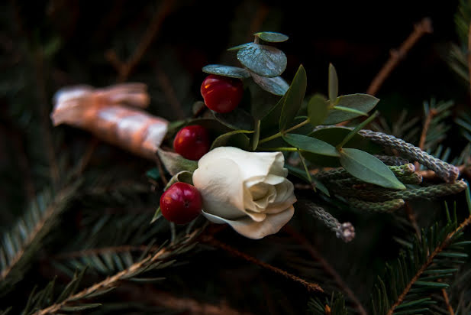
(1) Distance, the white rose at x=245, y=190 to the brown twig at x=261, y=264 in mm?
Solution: 39
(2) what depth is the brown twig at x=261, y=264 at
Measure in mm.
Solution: 190
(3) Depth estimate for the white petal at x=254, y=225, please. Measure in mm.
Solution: 172
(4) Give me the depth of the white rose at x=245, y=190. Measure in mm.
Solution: 167
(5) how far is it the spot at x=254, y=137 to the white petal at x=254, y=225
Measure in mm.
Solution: 34
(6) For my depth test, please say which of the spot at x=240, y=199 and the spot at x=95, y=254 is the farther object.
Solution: spot at x=95, y=254
